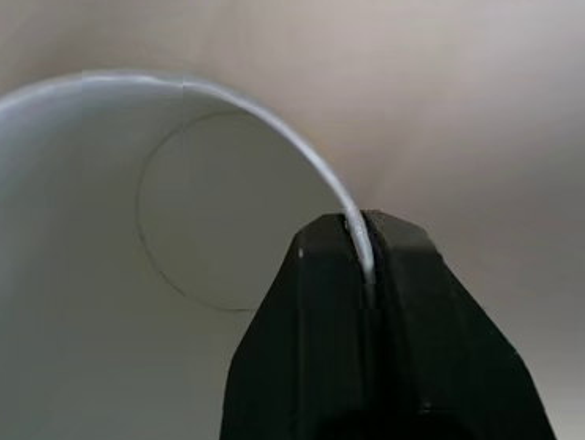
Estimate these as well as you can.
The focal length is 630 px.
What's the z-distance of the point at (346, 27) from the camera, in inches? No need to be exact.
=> Depth: 6 in.
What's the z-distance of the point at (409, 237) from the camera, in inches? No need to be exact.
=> Depth: 3 in.
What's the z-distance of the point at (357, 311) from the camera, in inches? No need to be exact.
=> Depth: 3 in.
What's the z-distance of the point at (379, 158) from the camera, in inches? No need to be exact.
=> Depth: 6 in.
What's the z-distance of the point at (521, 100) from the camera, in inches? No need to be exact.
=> Depth: 6 in.
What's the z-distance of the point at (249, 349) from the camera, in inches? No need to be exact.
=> Depth: 3 in.
